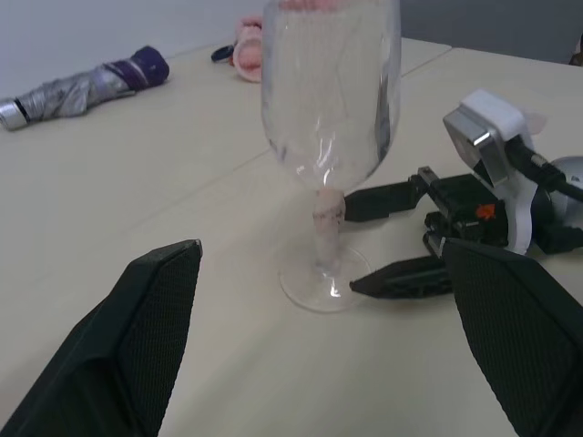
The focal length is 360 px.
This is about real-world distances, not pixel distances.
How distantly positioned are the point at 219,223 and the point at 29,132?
0.33m

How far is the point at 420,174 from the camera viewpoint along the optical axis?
282 mm

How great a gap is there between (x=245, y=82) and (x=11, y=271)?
41.0 centimetres

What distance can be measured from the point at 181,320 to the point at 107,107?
0.51 metres

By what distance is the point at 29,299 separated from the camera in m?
0.25

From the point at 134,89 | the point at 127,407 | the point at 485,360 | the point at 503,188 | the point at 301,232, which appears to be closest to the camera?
the point at 127,407

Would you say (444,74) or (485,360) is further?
(444,74)

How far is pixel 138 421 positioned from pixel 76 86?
52.9cm

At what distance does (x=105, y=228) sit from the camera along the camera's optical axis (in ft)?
0.99

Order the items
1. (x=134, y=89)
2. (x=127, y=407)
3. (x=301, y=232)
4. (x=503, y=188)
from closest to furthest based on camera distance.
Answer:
(x=127, y=407) → (x=503, y=188) → (x=301, y=232) → (x=134, y=89)

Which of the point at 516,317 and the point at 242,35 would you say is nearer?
the point at 516,317

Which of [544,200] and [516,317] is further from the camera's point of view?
[544,200]

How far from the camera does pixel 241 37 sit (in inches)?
23.94

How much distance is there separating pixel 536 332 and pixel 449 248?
39mm

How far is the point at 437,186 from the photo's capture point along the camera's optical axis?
25.3 centimetres

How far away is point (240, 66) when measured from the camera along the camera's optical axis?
564 mm

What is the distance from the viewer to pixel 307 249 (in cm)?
27.4

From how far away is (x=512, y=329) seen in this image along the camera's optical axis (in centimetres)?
7.2

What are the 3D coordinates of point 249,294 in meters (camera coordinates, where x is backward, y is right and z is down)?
(-0.245, -0.031, 0.051)

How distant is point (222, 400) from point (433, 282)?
0.448ft

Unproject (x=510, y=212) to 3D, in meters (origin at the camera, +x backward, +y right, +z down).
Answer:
(-0.209, 0.126, -0.004)

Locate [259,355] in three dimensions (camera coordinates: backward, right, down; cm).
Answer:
(-21.1, -2.1, 8.0)

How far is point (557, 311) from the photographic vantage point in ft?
0.21
